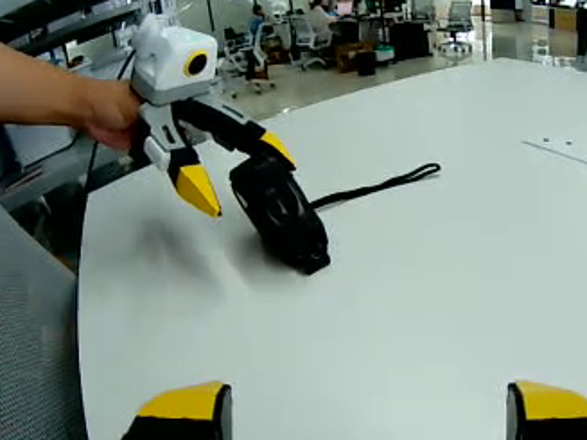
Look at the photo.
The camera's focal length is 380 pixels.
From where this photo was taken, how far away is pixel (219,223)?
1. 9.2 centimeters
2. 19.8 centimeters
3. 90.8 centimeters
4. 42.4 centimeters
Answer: 4.
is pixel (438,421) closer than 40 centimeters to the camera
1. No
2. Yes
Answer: 2.
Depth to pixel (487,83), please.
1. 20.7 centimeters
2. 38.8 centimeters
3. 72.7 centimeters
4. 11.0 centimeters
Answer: 3.
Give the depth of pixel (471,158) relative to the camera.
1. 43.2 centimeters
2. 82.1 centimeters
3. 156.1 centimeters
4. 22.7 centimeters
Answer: 1.
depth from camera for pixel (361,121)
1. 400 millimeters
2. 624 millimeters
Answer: 2.
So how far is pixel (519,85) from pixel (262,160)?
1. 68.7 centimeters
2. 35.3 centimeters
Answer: 1.
